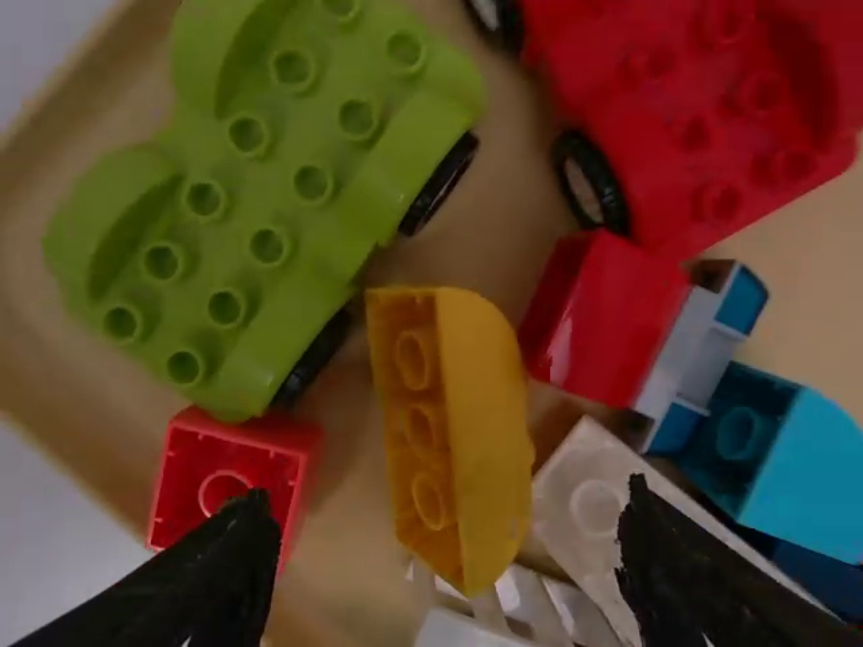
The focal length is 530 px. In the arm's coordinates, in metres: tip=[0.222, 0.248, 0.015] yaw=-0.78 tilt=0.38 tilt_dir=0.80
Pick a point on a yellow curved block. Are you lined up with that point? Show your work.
Yellow curved block: at (465, 432)
Where the gripper would land: (445, 502)
Gap right in the picture ≈ 0.004 m
Gap up in the picture ≈ 0.013 m
Picture right, in the arm's axes = (cos(yaw), sin(yaw)) = (cos(-0.78), sin(-0.78)) = (0.711, -0.703)
Picture up, in the arm's axes = (-sin(yaw), cos(yaw)) = (0.703, 0.711)
Move = gap right × picture right + gap up × picture up = 0.004 × (0.711, -0.703) + 0.013 × (0.703, 0.711) = (0.012, 0.006) m
Goal = tip + move = (0.222, 0.248) + (0.012, 0.006) = (0.234, 0.254) m
Length of the move = √(0.012² + 0.006²) = 0.013 m
Lined up (within 0.02 m)? 0.013 < 0.02, so yes
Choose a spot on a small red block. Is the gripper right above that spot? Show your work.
Small red block: at (229, 480)
Where the gripper would land: (445, 502)
Gap right in the picture ≈ -0.050 m
Gap up in the picture ≈ -0.003 m
Picture right, in the arm's axes = (cos(yaw), sin(yaw)) = (cos(-0.78), sin(-0.78)) = (0.711, -0.703)
Picture up, in the arm's axes = (-sin(yaw), cos(yaw)) = (0.703, 0.711)
Move = gap right × picture right + gap up × picture up = -0.050 × (0.711, -0.703) + (-0.003) × (0.703, 0.711) = (-0.038, 0.033) m
Goal = tip + move = (0.222, 0.248) + (-0.038, 0.033) = (0.184, 0.281) m
Length of the move = √((-0.038)² + 0.033²) = 0.050 m
Lined up (within 0.02 m)? 0.050 ≥ 0.02, so no
